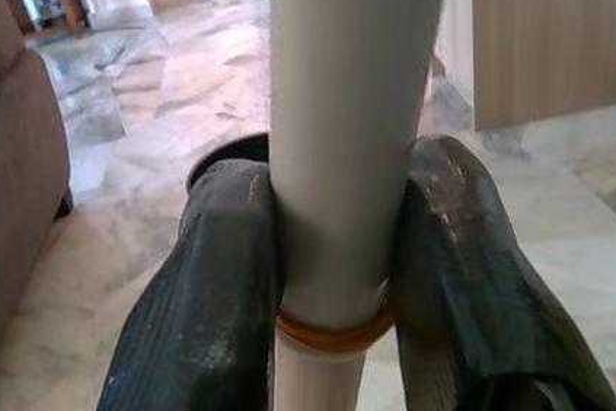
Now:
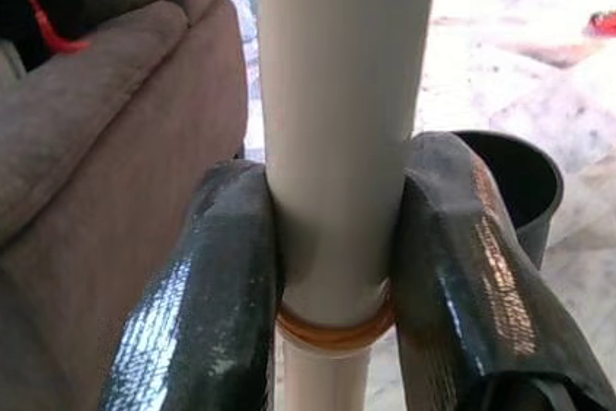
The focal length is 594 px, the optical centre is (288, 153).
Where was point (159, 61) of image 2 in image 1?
out of view
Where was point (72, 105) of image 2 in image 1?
out of view
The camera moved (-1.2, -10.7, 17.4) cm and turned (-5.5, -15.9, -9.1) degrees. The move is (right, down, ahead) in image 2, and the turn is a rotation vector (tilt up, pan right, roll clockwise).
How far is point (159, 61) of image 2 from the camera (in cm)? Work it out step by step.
Match in image 1: out of view, so can't triangulate
Depth ≈ 100.9 cm
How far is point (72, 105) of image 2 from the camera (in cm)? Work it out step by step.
Match in image 1: out of view, so can't triangulate
Depth ≈ 83.5 cm
